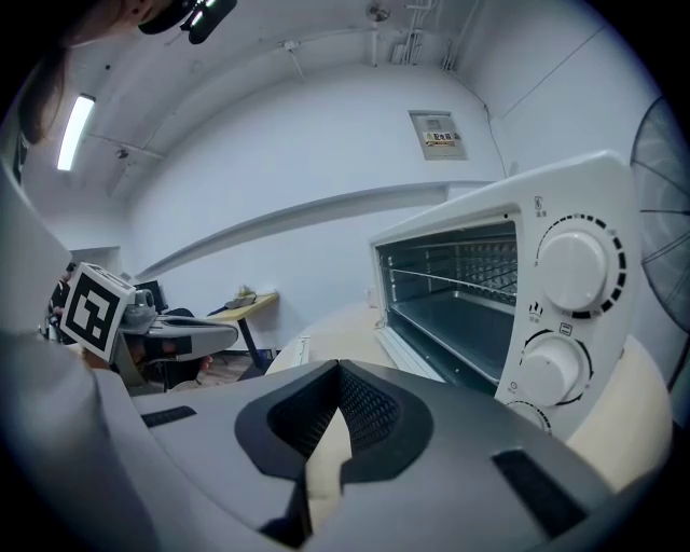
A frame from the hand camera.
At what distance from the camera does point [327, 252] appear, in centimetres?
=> 140
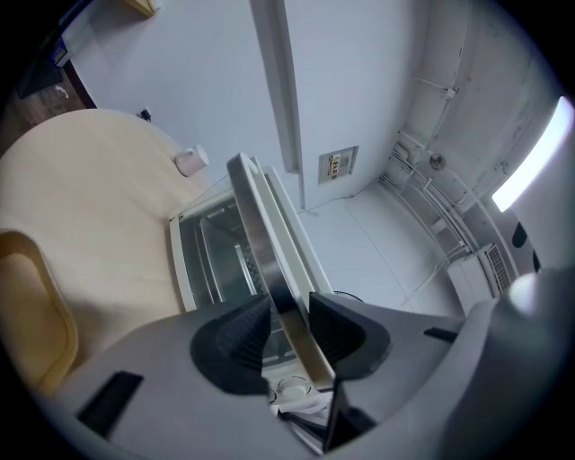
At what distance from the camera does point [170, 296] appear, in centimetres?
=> 19
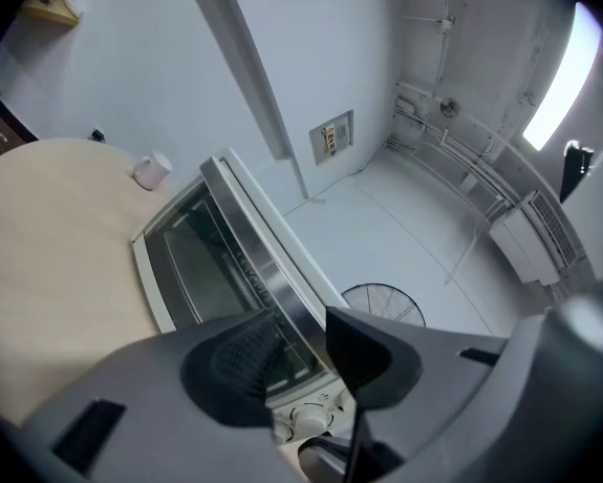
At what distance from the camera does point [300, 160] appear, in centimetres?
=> 136
